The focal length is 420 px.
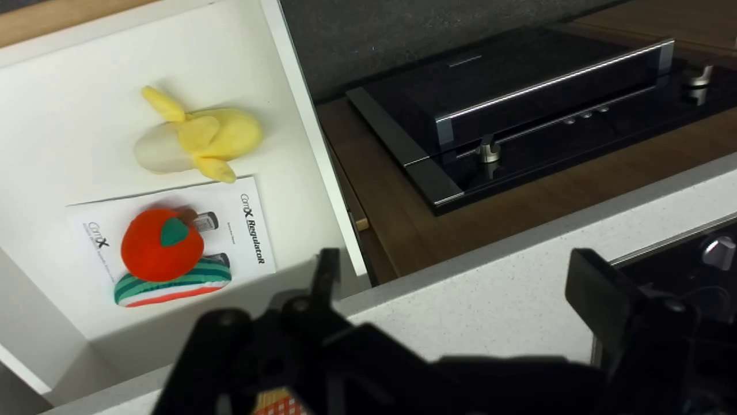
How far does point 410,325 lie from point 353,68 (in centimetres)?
87.3

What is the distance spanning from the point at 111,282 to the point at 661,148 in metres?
0.74

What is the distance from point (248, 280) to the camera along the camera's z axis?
1.945 feet

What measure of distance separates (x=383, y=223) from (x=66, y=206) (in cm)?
37.8

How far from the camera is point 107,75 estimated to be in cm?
42.4

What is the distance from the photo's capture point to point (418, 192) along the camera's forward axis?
0.63m

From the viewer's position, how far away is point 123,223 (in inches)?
19.87

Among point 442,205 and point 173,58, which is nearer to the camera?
point 173,58

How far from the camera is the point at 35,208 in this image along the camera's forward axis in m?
0.47

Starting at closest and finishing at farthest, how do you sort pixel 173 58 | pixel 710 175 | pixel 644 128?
pixel 173 58, pixel 710 175, pixel 644 128

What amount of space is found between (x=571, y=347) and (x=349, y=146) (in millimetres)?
521

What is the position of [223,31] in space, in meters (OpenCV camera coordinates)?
(-0.150, -0.180, 0.431)

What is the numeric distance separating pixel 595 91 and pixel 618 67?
5.1cm

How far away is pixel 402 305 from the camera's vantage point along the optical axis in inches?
17.92

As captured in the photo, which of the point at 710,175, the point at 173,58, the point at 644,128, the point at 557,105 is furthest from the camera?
the point at 557,105

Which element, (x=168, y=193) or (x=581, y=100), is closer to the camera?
(x=168, y=193)

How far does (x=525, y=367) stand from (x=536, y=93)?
2.236ft

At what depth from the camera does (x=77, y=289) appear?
1.753 ft

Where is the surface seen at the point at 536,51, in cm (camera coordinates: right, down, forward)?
(36.6, -34.5, 93.1)

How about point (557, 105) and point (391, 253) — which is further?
point (557, 105)

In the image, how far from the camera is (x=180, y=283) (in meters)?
0.51

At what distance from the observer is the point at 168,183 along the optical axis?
49.5 cm

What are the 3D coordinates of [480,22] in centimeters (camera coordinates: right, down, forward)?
(30.9, -52.1, 118.7)
